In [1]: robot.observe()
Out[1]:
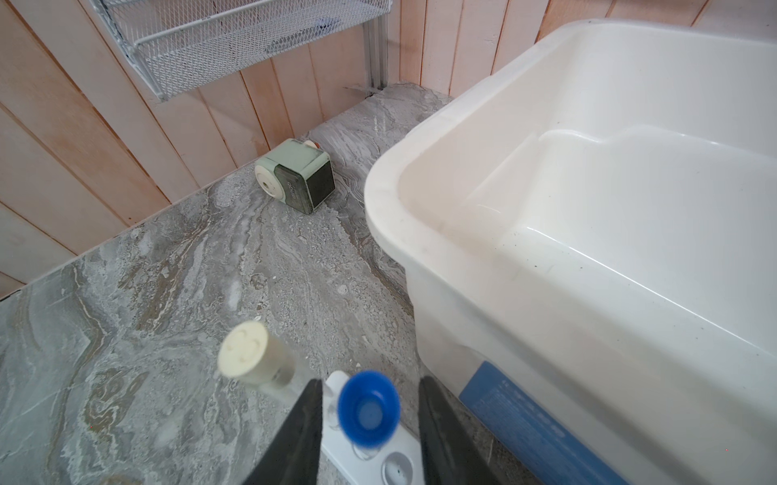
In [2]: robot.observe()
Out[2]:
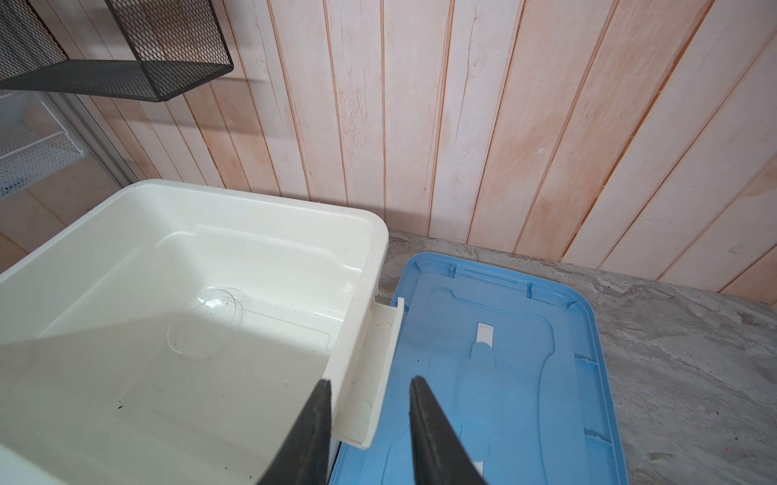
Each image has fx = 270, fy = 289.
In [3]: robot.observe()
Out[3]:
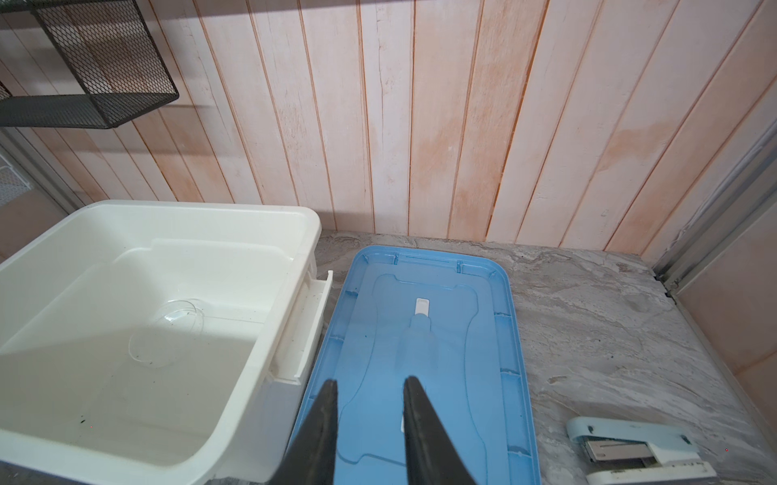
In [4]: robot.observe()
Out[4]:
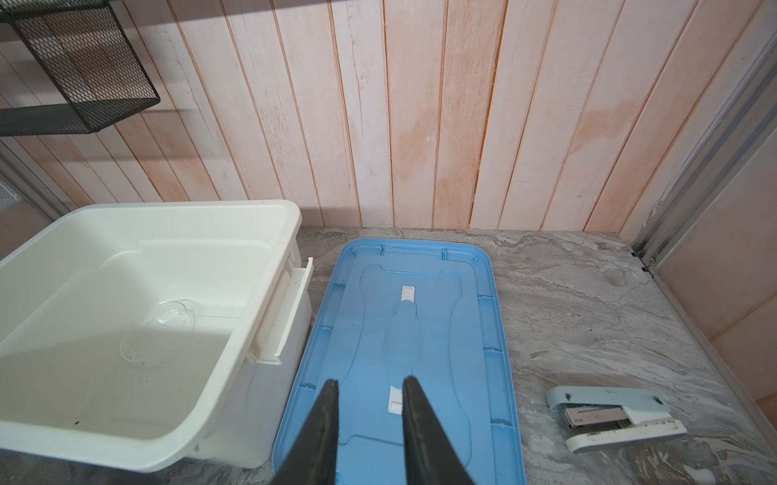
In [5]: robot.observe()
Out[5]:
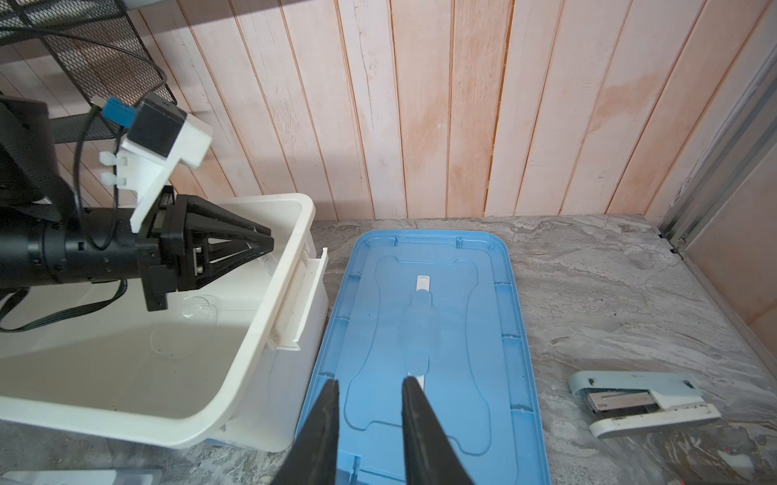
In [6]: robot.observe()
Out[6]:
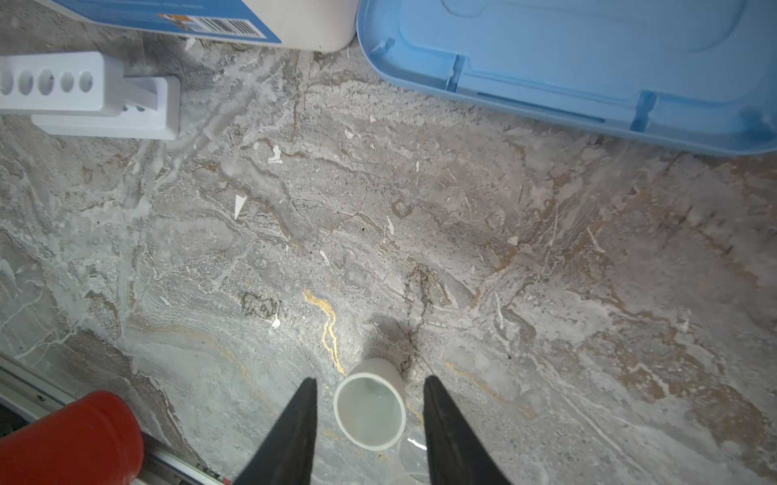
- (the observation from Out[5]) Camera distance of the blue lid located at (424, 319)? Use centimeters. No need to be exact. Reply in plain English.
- Roughly 37 cm from the viewpoint.
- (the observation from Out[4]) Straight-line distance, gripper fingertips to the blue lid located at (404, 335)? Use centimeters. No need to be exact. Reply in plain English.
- Around 28 cm to the blue lid located at (404, 335).
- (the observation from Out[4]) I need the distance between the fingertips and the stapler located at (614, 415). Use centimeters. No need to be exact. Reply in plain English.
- That's about 32 cm.
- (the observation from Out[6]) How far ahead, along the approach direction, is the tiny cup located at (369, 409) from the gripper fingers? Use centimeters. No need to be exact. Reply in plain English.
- Roughly 5 cm.
